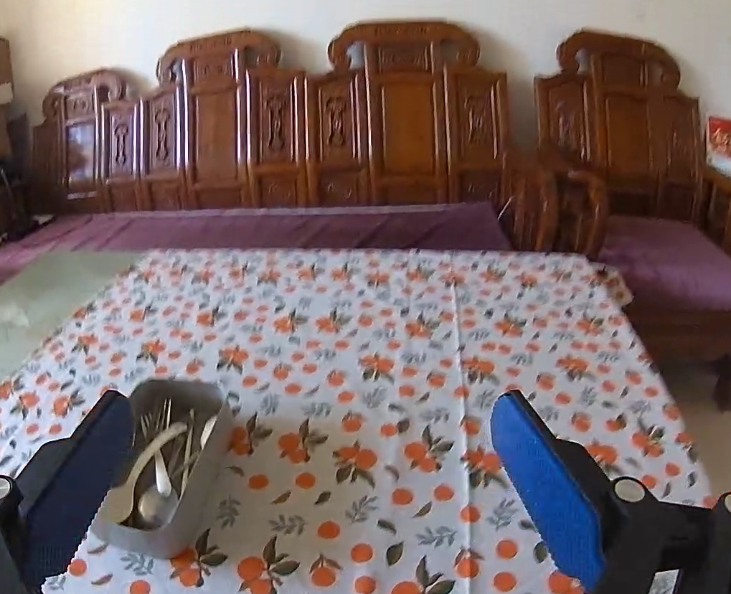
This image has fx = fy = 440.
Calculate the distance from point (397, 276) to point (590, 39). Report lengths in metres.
roughly 1.194 m
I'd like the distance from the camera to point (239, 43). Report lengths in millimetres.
About 1381 mm from the camera.
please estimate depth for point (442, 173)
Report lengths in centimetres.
The camera is 145.0 cm from point (442, 173).
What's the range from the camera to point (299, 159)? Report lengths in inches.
Around 59.0 in.
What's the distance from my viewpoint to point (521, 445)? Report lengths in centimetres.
Roughly 10.4 cm.
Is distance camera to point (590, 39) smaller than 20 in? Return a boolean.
False
